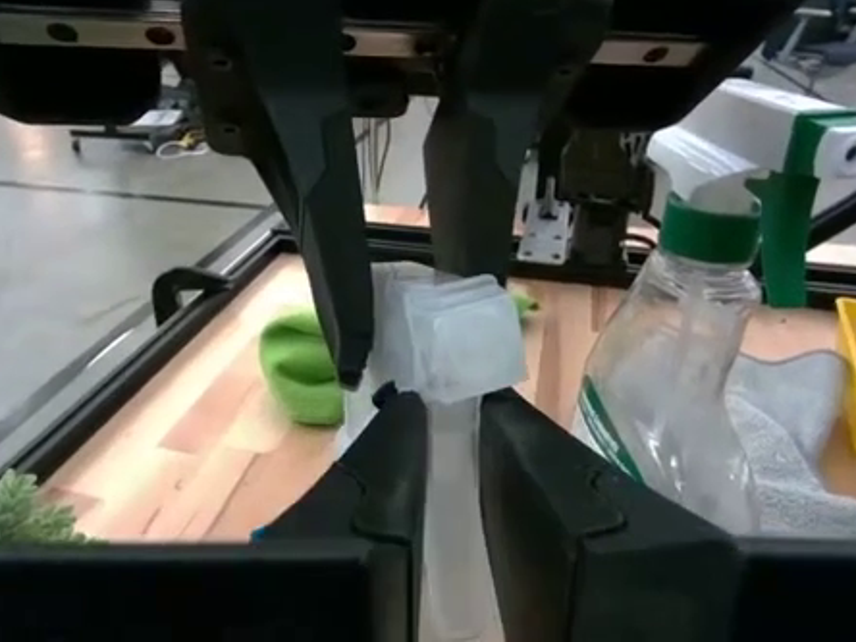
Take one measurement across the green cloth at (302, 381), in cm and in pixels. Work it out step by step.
Physical size ~ 8.9 cm
Opposite edges: (280, 317), (317, 425)
Size in pixels = sqrt((317 - 280)**2 + (425 - 317)**2) = 114 px
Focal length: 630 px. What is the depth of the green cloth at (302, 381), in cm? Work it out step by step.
Depth = focal length * physical size / size in pixels = 630 * 8.9 / 114 = 49.2 cm
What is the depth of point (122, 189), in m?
3.488
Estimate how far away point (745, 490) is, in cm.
23.5
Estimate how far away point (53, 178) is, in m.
3.686
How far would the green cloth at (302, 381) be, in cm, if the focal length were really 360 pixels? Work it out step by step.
Depth = focal length * physical size / size in pixels = 360 * 8.9 / 114 = 28.1 cm
